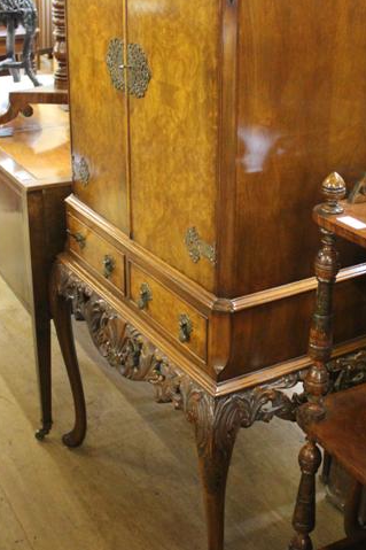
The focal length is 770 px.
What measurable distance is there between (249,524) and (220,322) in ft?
2.80

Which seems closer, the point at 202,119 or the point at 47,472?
the point at 202,119

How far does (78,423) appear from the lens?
8.14 ft

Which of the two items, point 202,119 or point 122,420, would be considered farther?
point 122,420

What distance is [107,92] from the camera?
6.06ft

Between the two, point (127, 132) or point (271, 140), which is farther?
point (127, 132)

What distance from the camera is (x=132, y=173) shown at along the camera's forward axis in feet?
5.94

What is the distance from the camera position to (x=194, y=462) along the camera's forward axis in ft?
8.00

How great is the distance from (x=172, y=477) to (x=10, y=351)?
3.29ft

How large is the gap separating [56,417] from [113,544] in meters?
0.66

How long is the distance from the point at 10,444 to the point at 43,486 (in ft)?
0.80

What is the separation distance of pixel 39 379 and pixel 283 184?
1.22 meters

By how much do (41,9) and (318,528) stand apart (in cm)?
503

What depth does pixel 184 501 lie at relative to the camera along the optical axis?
2271 millimetres

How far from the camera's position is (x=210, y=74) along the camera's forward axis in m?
1.43

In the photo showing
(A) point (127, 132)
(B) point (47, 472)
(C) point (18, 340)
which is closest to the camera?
(A) point (127, 132)

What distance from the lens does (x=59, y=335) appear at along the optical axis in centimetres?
236

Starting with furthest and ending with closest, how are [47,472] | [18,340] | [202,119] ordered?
[18,340]
[47,472]
[202,119]

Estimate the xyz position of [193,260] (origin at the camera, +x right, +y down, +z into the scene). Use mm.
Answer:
(22, -32, 1629)

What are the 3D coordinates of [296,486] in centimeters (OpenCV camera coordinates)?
(34, 63, 233)

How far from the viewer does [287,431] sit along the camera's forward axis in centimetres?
259

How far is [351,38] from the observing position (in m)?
1.51

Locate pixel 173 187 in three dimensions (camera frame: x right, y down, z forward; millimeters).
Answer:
(-20, -186, 1643)
